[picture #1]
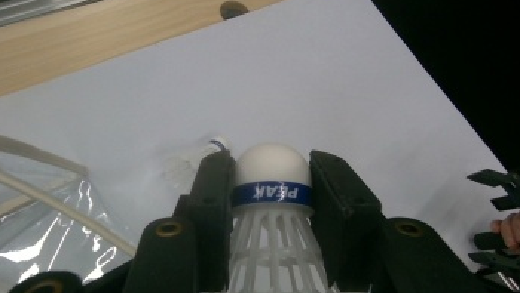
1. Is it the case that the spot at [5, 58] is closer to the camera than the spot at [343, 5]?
yes
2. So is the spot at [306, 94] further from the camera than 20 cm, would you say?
yes
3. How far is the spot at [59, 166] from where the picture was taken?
The spot at [59, 166] appears at a camera distance of 32.3 cm.
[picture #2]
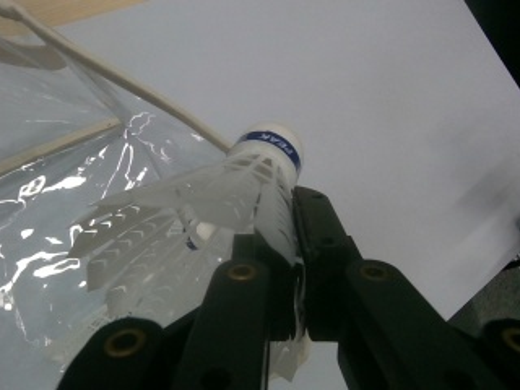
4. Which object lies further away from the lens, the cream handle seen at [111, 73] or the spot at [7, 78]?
Of the cream handle seen at [111, 73] and the spot at [7, 78], the more distant from the viewpoint is the spot at [7, 78].
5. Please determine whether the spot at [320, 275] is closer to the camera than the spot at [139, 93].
yes
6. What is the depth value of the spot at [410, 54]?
The distance between the lens and the spot at [410, 54] is 50.0 cm.
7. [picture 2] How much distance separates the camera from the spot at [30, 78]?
The estimated depth of the spot at [30, 78] from the camera is 33.7 cm.
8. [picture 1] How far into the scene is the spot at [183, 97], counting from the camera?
Relative to the camera, the spot at [183, 97] sits at a depth of 40.8 cm.
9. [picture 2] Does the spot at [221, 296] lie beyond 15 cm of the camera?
no
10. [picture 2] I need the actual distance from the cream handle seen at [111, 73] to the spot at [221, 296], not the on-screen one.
The cream handle seen at [111, 73] and the spot at [221, 296] are 13.3 cm apart.
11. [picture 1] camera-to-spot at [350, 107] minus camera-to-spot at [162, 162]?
The depth of the spot at [350, 107] minus the depth of the spot at [162, 162] comes out to 12.6 cm.
